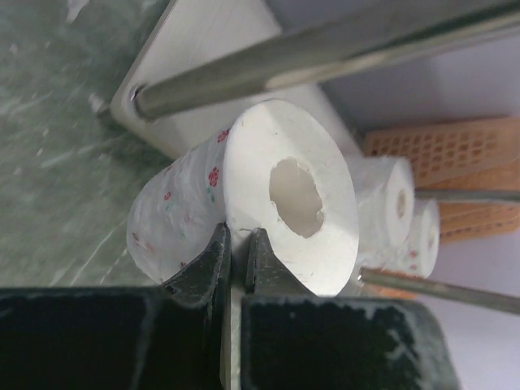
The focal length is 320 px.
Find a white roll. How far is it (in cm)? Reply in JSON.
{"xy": [273, 174], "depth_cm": 16.6}
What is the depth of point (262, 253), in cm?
11.0
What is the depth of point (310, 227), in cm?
17.5
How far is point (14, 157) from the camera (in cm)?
23.0
